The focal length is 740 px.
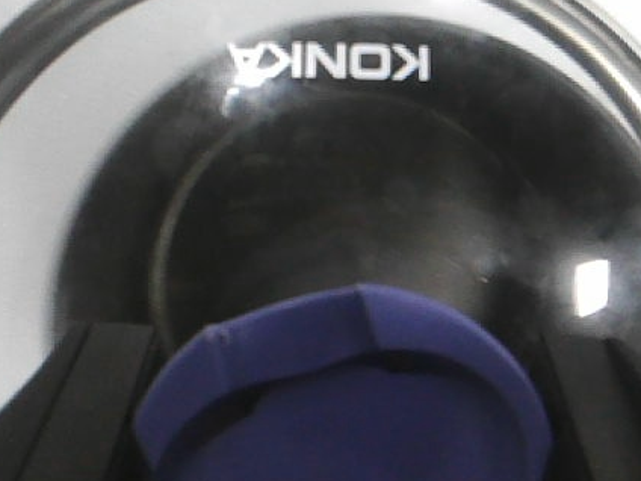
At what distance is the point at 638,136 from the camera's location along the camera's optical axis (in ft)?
0.736

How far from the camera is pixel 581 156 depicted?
0.740 feet

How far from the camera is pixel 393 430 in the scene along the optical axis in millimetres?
91

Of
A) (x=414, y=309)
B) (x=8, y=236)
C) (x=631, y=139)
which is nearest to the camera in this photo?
(x=414, y=309)

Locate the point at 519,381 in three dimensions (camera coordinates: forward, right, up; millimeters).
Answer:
(92, 24, -17)

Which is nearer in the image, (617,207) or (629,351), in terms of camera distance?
(629,351)

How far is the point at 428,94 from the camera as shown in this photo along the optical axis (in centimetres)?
22.6

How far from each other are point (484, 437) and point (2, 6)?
0.803 feet

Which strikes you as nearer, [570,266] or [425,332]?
[425,332]

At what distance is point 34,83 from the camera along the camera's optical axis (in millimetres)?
249

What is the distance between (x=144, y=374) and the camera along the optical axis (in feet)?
0.334

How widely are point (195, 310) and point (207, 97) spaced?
0.067 metres

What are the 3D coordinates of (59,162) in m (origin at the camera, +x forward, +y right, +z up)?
(0.256, -0.089, 0.027)

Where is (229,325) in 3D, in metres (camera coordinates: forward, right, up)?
(0.090, -0.011, -0.010)

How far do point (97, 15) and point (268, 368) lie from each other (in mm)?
182

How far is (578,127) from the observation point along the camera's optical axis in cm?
22.5

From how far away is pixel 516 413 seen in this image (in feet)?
0.300

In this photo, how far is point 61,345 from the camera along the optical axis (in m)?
0.105

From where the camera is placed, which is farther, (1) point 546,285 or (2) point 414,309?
(1) point 546,285

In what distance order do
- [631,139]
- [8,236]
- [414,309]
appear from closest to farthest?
[414,309]
[631,139]
[8,236]

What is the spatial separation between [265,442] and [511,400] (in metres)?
0.030

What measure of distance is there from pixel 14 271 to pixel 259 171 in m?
0.105

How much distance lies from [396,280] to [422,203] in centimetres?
2.5
